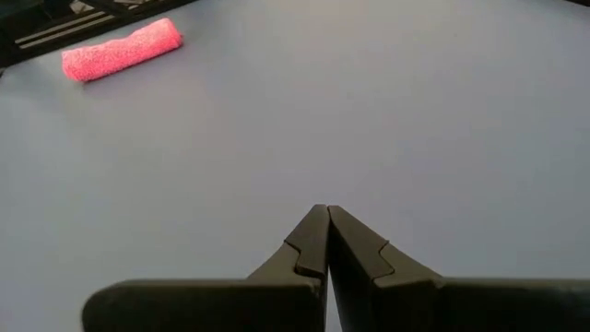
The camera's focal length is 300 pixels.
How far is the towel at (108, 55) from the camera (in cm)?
39.8
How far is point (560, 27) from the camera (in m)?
0.26
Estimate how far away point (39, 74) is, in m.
0.51
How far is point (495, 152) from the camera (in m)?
0.18
